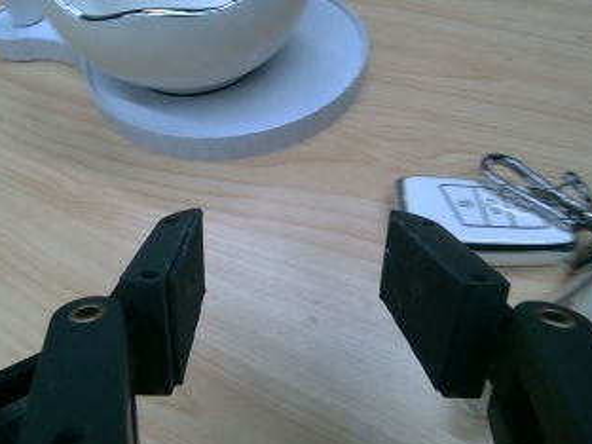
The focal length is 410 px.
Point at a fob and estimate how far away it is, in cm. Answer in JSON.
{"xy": [509, 234], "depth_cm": 15.8}
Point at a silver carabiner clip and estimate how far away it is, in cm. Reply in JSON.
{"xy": [541, 196], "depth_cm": 16.8}
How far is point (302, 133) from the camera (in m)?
0.212
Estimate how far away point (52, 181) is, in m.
0.210
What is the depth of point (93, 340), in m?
0.062
